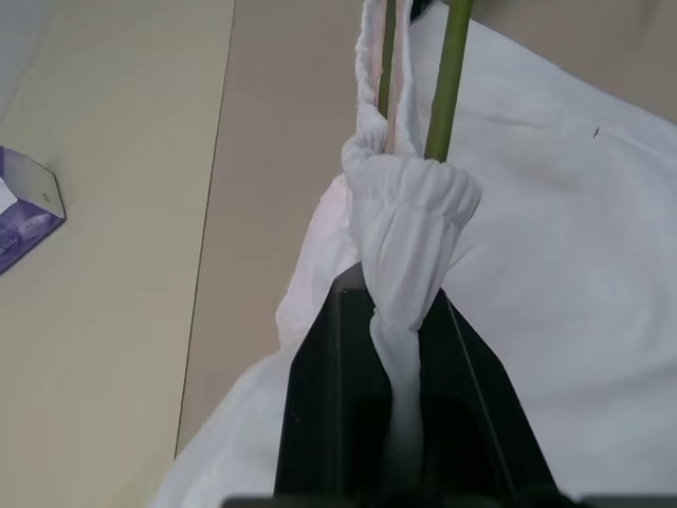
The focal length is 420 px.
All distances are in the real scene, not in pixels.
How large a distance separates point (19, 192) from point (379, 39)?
412mm

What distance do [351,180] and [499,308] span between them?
184 mm

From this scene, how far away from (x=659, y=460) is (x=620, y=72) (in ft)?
0.76

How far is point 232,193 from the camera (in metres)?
0.35

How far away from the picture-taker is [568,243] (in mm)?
230

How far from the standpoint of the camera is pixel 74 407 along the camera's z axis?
30.6cm

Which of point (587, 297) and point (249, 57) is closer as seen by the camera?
point (587, 297)

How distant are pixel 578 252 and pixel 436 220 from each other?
0.20 m

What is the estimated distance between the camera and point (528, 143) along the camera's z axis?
266 mm

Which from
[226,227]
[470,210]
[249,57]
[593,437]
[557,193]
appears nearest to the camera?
[470,210]

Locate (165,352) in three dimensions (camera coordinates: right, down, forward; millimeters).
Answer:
(-124, 72, 295)

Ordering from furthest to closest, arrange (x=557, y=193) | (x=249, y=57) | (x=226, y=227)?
1. (x=249, y=57)
2. (x=226, y=227)
3. (x=557, y=193)

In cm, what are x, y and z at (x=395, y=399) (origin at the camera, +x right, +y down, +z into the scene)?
(0.8, 2.1, 6.1)

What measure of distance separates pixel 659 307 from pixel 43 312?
457mm

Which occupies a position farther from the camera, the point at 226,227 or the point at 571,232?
the point at 226,227

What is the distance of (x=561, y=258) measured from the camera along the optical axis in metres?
0.23

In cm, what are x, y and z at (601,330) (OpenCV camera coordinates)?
(13.1, 3.9, 20.7)

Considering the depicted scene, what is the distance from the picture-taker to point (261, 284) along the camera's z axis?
11.56 inches

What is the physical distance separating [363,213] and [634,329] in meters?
0.20

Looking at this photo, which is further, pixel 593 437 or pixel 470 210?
pixel 593 437

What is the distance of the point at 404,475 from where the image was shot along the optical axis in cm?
6.0

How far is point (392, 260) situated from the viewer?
0.06 meters

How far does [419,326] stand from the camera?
0.07m
